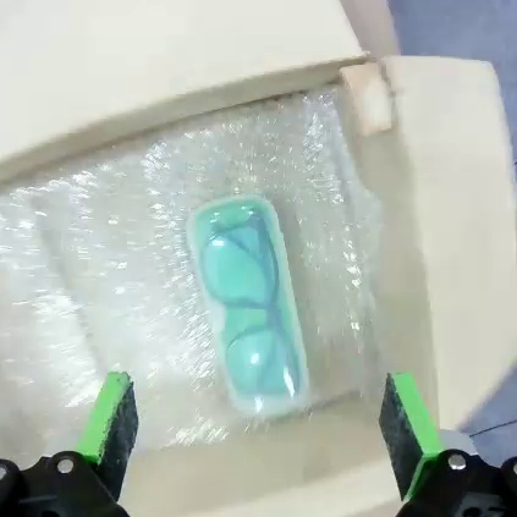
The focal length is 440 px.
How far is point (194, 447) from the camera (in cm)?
33.9
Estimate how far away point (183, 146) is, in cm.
28.1
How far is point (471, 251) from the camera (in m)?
0.241
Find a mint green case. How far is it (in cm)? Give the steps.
Position in the image: (249, 304)
Edges: (221, 314), (293, 295)
Size in pixels = √((293 - 221)² + (314 - 295)²) = 74 px
Real size ≈ 5.0 cm
Distance = focal length × real size / size in pixels = 440 × 5.0 / 74 = 29.7 cm
